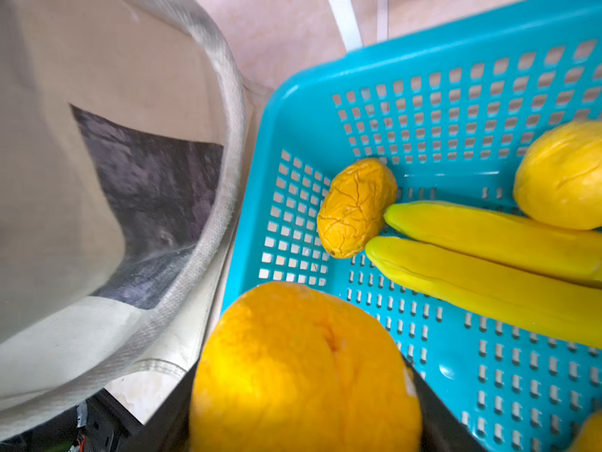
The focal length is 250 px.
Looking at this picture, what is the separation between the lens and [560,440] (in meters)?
0.157

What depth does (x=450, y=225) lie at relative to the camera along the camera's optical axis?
17.6cm

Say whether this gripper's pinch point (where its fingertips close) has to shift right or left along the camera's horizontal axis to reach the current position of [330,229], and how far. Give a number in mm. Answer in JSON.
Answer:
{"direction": "right", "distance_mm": 24}

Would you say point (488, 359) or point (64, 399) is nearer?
point (64, 399)

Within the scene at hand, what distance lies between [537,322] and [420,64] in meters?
0.154

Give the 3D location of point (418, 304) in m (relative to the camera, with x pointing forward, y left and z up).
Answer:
(0.206, -0.094, -0.058)

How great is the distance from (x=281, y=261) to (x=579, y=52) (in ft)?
0.649

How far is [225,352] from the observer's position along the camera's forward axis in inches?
2.51

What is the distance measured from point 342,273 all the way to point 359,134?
0.117 metres

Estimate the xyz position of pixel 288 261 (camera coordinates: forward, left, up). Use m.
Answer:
(0.200, 0.010, -0.026)

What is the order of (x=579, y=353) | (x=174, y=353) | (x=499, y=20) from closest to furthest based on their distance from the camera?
1. (x=499, y=20)
2. (x=579, y=353)
3. (x=174, y=353)

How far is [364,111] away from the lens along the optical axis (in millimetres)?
184

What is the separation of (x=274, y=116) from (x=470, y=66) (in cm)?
12.4

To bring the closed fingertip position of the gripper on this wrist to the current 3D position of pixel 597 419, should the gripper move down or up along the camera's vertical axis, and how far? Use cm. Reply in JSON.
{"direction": "down", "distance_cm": 5.1}

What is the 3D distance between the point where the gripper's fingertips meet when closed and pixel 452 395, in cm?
5.0

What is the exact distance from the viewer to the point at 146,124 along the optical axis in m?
0.164

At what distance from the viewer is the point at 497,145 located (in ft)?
0.584

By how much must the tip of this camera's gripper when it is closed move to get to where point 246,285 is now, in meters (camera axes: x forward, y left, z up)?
(0.075, 0.035, 0.010)

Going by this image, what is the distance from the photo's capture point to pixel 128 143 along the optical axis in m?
0.152

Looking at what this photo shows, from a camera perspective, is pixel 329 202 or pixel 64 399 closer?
pixel 64 399

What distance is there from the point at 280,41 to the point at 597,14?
34.2cm

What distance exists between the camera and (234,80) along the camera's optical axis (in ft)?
0.573

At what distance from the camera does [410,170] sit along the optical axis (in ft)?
0.732

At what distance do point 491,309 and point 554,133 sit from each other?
0.102 metres

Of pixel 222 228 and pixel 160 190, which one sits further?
pixel 222 228

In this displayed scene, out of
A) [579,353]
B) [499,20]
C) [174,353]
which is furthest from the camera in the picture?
[174,353]

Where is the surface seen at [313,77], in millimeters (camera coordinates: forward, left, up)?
(174, -9, 98)
